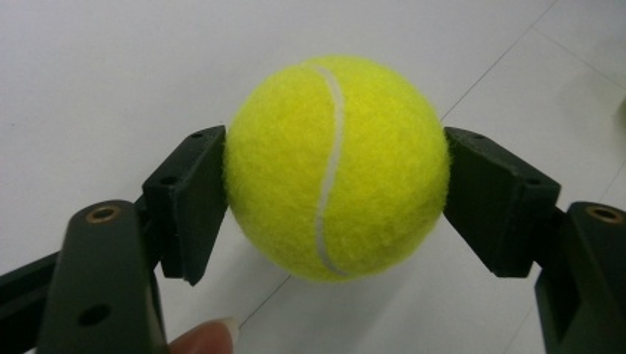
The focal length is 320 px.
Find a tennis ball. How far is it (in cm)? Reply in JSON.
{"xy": [337, 160], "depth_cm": 7.5}
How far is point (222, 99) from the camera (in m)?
0.180
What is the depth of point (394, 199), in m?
0.078
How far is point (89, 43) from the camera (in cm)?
18.8
